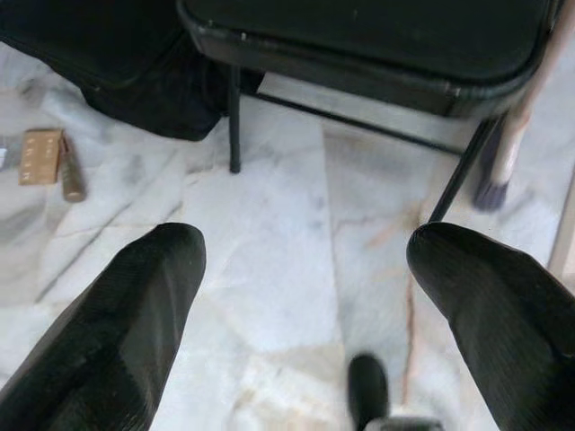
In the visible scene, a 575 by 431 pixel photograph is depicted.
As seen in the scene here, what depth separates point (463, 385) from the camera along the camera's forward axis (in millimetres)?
626

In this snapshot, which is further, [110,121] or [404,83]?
[110,121]

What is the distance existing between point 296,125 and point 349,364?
49.9 cm

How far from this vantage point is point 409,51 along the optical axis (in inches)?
12.94

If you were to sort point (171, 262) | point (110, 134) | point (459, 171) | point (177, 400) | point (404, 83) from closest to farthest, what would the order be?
point (171, 262) → point (404, 83) → point (459, 171) → point (177, 400) → point (110, 134)

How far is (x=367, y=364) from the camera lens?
63.8cm

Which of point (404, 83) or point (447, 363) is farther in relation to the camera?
point (447, 363)

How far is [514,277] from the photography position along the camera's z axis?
0.218ft

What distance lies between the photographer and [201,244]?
0.10m

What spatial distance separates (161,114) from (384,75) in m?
0.54

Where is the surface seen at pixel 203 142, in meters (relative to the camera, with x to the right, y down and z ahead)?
(-0.200, -0.173, 0.821)

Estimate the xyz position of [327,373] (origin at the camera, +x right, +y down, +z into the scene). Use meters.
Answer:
(0.064, 0.280, 0.654)

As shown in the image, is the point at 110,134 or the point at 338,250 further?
the point at 110,134

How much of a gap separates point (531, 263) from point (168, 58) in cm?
64.7

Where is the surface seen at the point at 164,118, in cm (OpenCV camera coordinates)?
(-26.3, -20.8, 74.7)

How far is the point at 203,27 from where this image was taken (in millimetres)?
377

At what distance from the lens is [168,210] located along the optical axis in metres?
0.78

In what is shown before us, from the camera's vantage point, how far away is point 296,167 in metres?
0.77

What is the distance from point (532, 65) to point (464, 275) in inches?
13.25

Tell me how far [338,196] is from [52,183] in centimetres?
65.9

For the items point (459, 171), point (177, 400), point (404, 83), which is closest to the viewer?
point (404, 83)

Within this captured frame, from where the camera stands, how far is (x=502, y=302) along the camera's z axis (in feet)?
0.22

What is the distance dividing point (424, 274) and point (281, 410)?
0.64 metres
